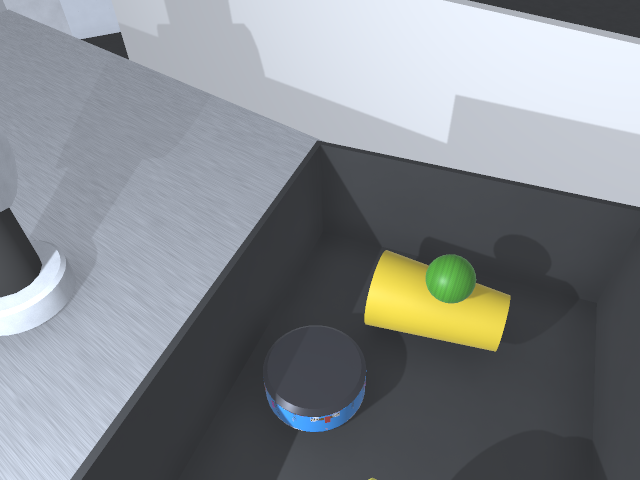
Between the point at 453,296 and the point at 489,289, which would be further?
the point at 489,289

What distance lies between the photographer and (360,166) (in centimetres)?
49.5

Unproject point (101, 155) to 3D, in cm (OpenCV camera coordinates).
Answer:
(-30.4, -11.7, 70.5)

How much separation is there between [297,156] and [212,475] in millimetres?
425

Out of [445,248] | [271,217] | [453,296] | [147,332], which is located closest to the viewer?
[453,296]

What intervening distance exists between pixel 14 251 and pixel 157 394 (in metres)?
0.240

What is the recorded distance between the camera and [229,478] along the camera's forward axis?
0.386 m

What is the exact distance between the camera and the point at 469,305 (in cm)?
42.1

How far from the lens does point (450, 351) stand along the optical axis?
0.460 metres

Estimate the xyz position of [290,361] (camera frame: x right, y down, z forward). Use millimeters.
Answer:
(-24, 100, 417)

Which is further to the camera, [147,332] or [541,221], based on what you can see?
[147,332]

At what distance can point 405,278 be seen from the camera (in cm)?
43.5

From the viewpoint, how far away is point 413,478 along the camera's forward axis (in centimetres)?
38.2

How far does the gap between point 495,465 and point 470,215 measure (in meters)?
0.218

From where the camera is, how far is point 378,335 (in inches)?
18.70

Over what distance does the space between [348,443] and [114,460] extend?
18.0cm

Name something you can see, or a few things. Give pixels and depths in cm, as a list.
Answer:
- ball [450, 278]: 39.2 cm

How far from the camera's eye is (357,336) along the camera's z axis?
18.69 inches
